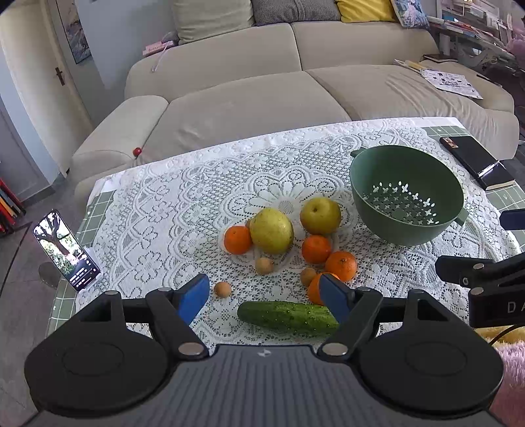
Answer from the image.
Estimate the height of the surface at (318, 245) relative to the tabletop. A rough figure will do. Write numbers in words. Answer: thirty-four millimetres
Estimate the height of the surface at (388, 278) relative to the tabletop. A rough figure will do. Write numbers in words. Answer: zero millimetres
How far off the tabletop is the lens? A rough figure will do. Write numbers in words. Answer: three hundred seventeen millimetres
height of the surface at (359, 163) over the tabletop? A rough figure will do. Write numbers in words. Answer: sixty-nine millimetres
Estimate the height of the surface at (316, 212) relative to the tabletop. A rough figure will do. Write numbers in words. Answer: fifty-seven millimetres
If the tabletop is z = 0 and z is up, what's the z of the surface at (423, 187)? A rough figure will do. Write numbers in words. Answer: twenty-two millimetres
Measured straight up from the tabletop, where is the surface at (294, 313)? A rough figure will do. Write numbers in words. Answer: thirty-seven millimetres
